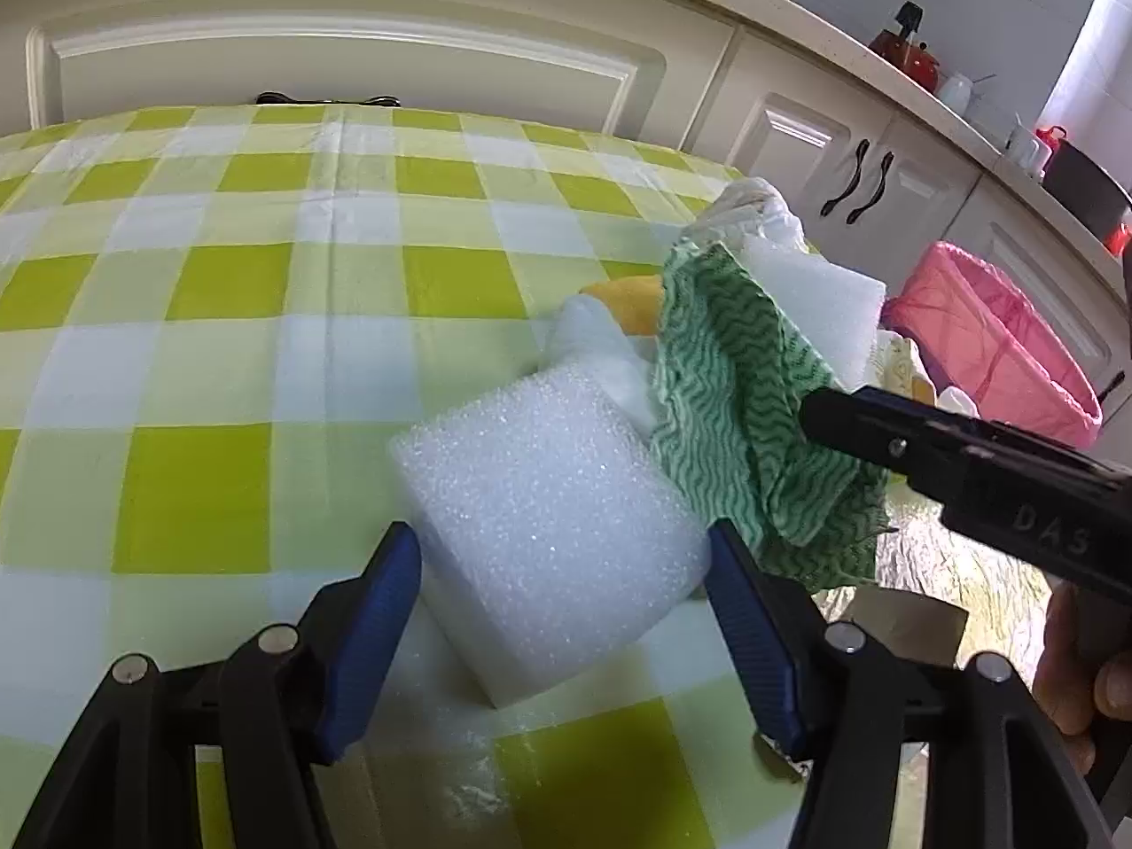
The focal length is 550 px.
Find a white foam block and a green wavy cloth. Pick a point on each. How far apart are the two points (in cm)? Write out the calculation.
White foam block: pixel (562, 547), depth ~ 10.4 cm
Green wavy cloth: pixel (734, 370), depth ~ 18.2 cm
Difference across the image ~ 7.0 cm
Depth difference = 18.2 - 10.4 = 7.8 cm
Total distance = sqrt(difference across the image**2 + depth difference**2) = sqrt(7.0**2 + 7.8**2) = 10.5 cm
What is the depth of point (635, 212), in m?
0.38
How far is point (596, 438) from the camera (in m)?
0.12
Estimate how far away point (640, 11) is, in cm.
41.0
